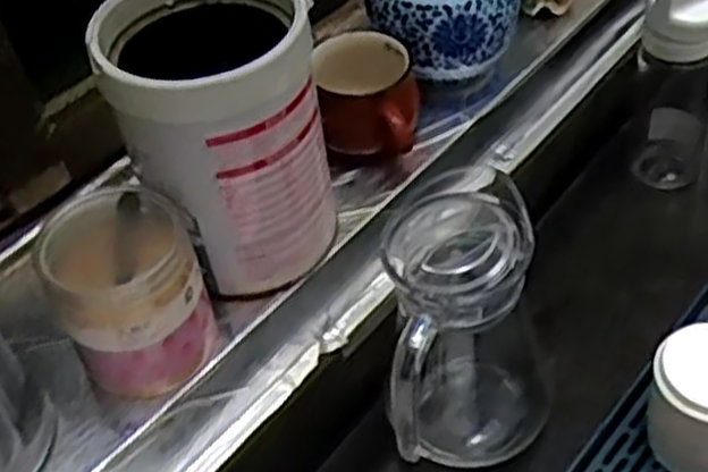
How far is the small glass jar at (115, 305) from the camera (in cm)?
55.2
